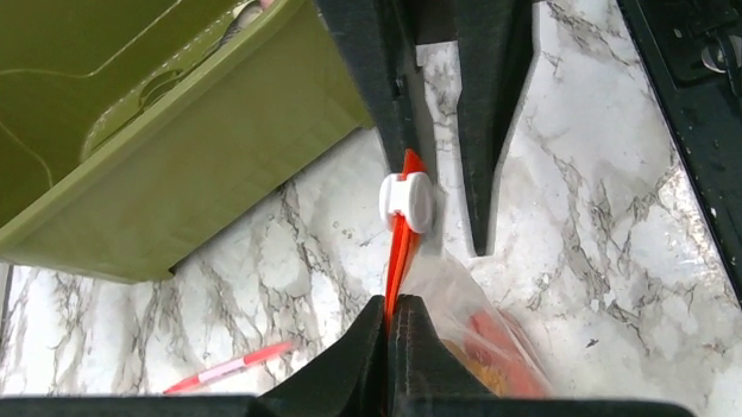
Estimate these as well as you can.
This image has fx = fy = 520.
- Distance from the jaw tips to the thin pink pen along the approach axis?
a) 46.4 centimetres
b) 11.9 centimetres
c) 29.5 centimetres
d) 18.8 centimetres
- b) 11.9 centimetres
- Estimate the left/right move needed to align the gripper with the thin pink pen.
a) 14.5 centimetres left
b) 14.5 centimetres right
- a) 14.5 centimetres left
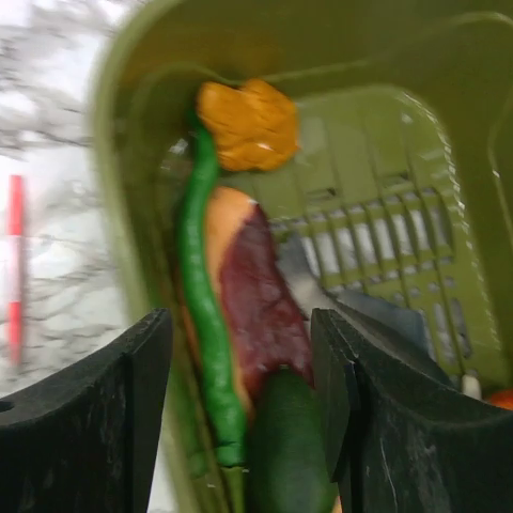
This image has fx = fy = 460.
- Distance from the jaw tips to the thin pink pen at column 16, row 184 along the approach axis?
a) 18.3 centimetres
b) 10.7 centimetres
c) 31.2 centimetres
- a) 18.3 centimetres
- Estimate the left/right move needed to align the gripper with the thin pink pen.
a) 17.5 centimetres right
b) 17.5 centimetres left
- b) 17.5 centimetres left
